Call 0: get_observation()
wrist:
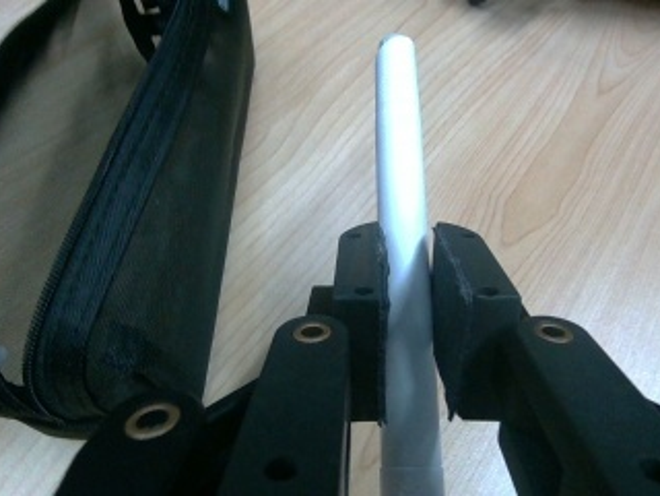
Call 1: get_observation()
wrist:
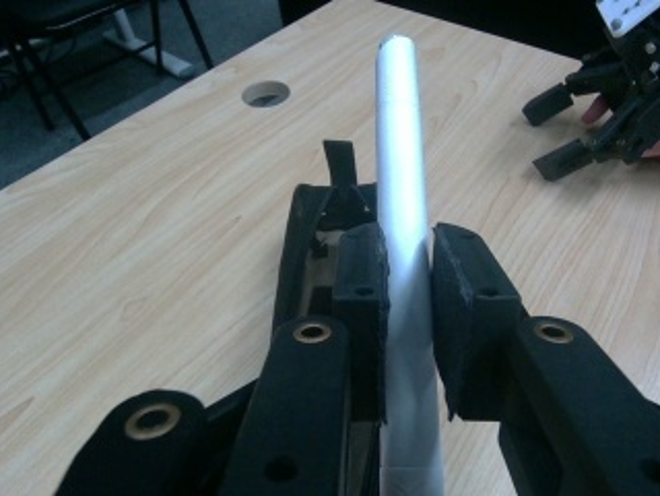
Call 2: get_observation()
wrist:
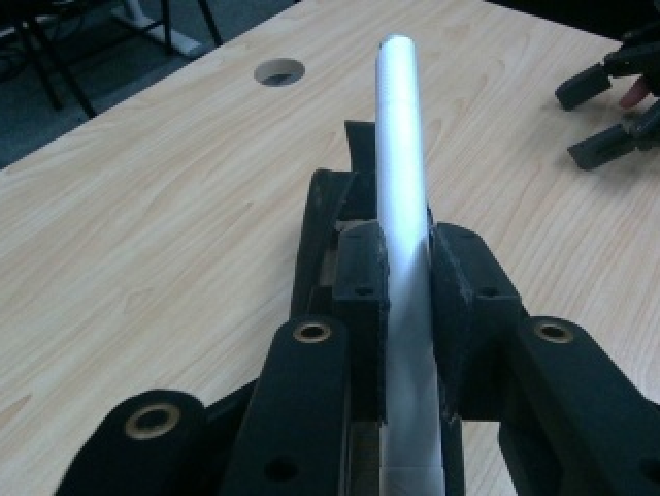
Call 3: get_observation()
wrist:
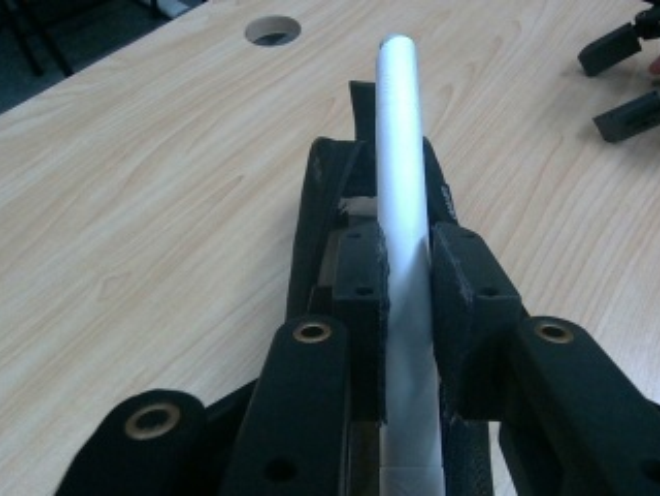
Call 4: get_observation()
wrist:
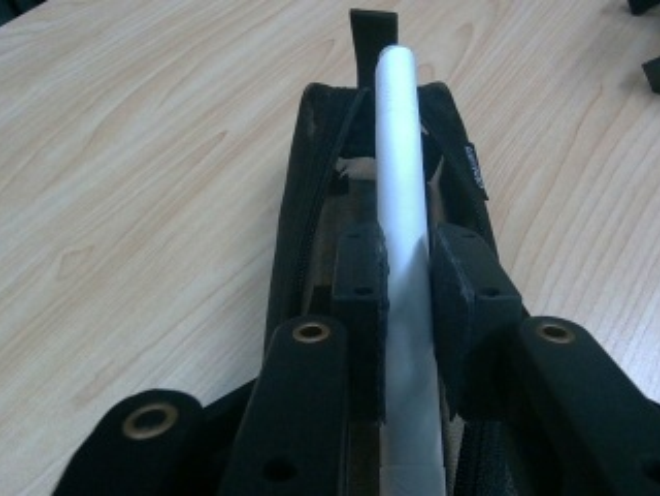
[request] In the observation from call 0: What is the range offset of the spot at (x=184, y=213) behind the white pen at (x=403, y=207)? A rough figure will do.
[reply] Roughly 1 in farther from the camera.
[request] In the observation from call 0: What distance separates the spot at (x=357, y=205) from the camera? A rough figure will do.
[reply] Maybe 8 in.
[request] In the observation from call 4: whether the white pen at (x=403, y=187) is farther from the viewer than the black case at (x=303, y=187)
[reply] No.
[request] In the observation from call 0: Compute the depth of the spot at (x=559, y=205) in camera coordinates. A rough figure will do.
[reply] It's roughly 8 in from the lens.
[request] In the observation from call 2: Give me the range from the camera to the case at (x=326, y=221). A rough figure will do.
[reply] 9 in, roughly.
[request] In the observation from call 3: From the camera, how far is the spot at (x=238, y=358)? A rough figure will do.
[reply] 9 in or so.
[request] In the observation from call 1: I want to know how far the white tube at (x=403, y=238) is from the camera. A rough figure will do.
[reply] About 4 in.
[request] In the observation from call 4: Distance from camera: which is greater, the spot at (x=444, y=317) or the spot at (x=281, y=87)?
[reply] The spot at (x=281, y=87) sits farther back.
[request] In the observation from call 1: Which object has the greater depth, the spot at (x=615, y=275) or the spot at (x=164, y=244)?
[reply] The spot at (x=164, y=244) is the more distant one.
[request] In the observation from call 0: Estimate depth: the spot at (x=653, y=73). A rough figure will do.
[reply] 10 in or so.
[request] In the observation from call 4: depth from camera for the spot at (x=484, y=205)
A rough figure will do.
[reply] Roughly 5 in.
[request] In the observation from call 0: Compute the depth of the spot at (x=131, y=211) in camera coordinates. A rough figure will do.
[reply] 5 in from the camera.
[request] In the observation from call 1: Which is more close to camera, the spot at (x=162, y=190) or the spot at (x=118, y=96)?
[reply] The spot at (x=162, y=190), I think.
